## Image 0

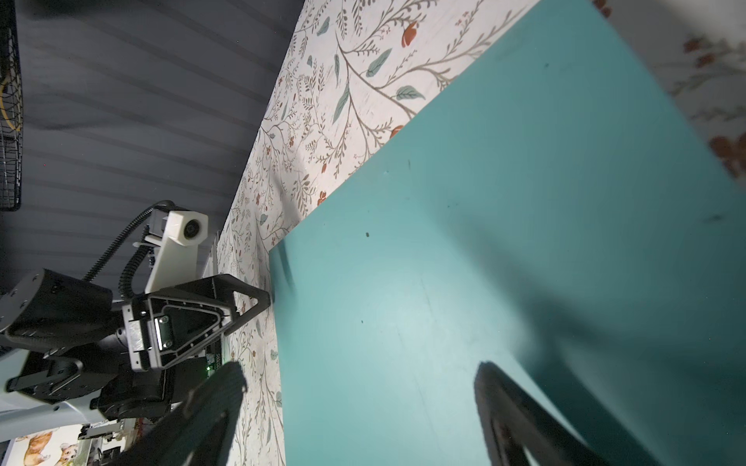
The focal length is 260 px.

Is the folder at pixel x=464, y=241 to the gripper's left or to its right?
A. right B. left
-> A
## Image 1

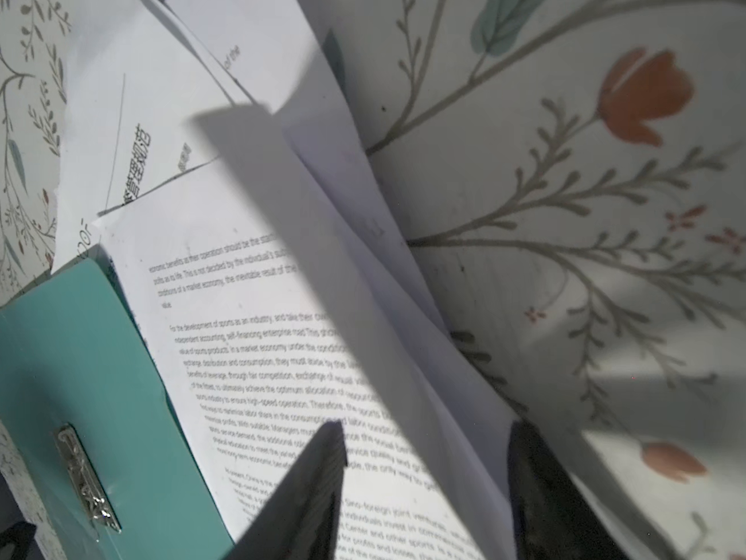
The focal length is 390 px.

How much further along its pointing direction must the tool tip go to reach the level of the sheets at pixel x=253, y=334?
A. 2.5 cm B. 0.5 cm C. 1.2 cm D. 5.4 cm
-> D
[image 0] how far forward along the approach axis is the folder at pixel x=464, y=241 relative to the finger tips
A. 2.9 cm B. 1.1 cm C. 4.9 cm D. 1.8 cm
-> C
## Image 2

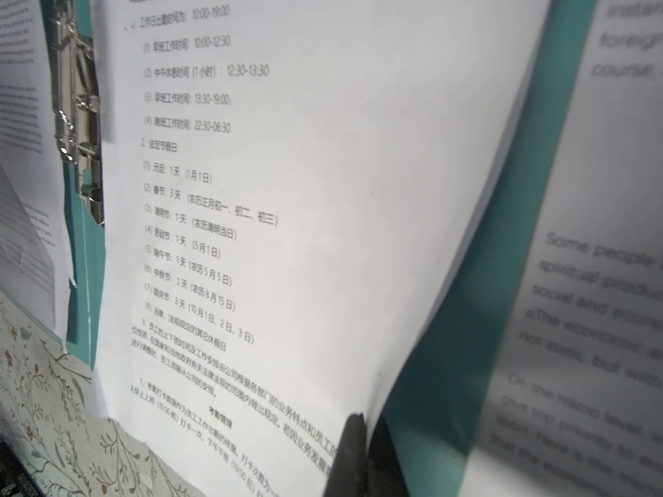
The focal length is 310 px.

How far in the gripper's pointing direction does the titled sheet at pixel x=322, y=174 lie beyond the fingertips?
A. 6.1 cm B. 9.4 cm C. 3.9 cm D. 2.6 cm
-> C
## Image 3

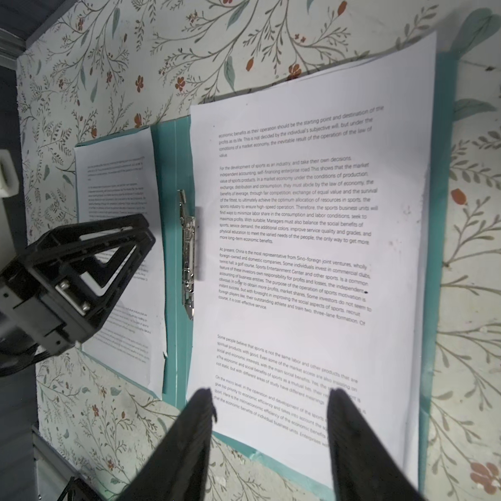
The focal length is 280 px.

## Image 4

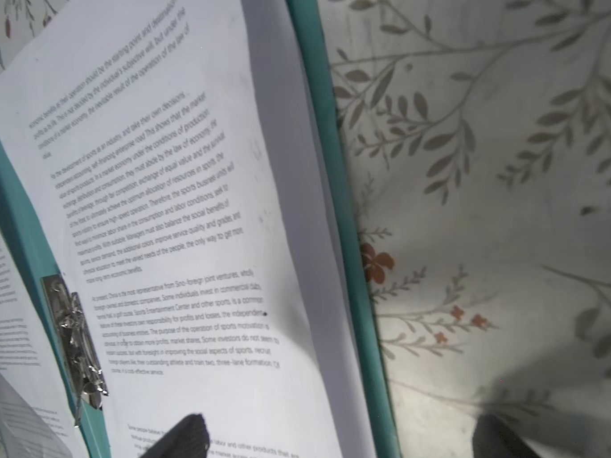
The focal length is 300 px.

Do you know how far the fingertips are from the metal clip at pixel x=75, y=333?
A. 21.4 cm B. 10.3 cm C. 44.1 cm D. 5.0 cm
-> A
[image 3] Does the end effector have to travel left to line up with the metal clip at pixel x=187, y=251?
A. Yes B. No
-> A
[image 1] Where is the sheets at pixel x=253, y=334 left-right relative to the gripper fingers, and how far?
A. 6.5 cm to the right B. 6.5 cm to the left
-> B
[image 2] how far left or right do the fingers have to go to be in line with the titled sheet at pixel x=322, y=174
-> 1.3 cm to the left
